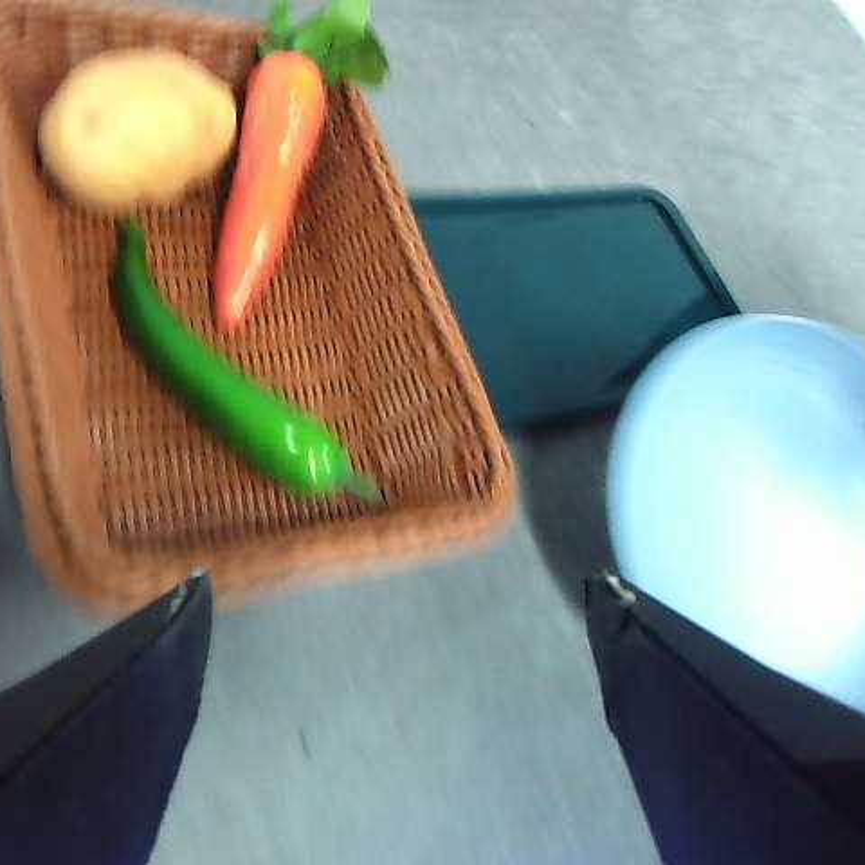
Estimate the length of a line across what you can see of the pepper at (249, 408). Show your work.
True size ≈ 14.1 cm
Edge pixels: (117, 268), (328, 492)
Size in pixels = sqrt((328 - 117)^2 + (492 - 268)^2) = 308 px
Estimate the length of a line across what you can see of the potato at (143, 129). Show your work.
True size ≈ 8.6 cm
Edge pixels: (40, 129), (235, 129)
Size in pixels = 235 - 40 = 195 px
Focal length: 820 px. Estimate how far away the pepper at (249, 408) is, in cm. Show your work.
Distance from the camera = focal length * true size / size in pixels = 820 * 14.1 / 308 = 37.5 cm
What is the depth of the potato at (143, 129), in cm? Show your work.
Distance from the camera = focal length * true size / size in pixels = 820 * 8.6 / 195 = 36.2 cm
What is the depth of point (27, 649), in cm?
30.5
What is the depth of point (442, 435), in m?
0.371
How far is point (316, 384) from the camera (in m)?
0.398
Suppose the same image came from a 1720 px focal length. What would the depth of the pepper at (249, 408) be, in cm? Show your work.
Distance from the camera = focal length * true size / size in pixels = 1720 * 14.1 / 308 = 78.7 cm
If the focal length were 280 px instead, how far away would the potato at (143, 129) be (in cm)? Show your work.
Distance from the camera = focal length * true size / size in pixels = 280 * 8.6 / 195 = 12.3 cm
